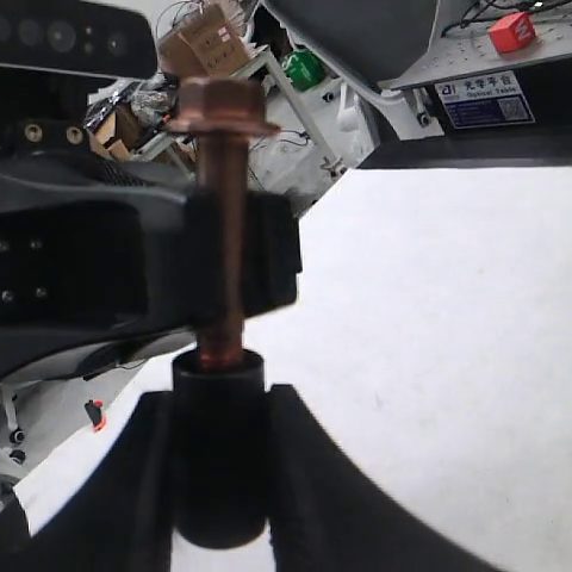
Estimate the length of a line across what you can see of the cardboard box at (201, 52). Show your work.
Physical size: about 30.1 cm
Edge pixels: (171, 73), (232, 31)
Apparent size = sqrt((232 - 171)^2 + (73 - 31)^2) = 74 px
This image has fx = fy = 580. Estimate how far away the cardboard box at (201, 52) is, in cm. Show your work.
Depth = focal length * physical size / apparent size = 580 * 30.1 / 74 = 235.9 cm
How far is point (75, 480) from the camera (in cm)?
61.4
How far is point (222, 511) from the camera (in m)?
0.10
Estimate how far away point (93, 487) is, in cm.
8.4
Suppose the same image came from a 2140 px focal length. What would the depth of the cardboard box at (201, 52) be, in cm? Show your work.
Depth = focal length * physical size / apparent size = 2140 * 30.1 / 74 = 870.5 cm
